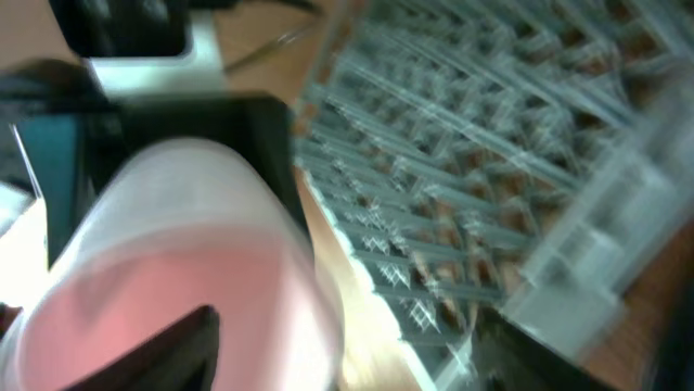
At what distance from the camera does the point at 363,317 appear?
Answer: approx. 46 centimeters
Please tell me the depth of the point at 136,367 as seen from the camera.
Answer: approx. 6 centimeters
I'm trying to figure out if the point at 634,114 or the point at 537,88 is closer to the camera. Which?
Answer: the point at 634,114
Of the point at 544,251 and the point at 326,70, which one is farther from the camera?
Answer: the point at 326,70
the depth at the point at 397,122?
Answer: approx. 48 centimeters
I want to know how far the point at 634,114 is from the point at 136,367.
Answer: approx. 32 centimeters
